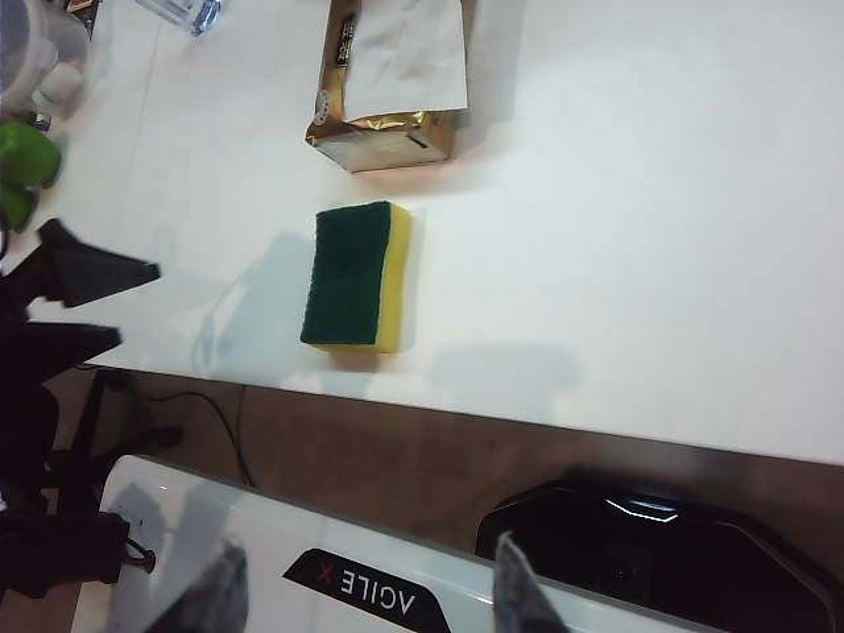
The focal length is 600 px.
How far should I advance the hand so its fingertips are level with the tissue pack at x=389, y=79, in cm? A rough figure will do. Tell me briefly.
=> 36 cm or so.
